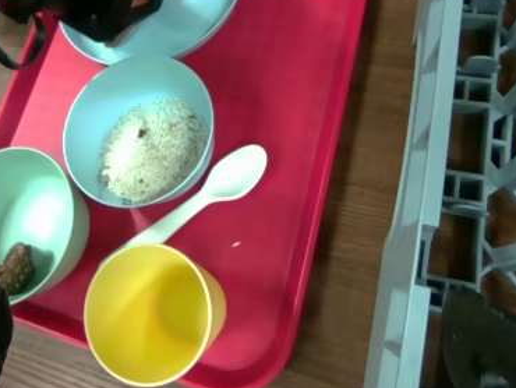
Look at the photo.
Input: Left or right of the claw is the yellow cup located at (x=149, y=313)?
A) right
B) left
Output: B
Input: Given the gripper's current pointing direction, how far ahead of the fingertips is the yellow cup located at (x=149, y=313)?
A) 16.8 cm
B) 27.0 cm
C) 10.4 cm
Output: A
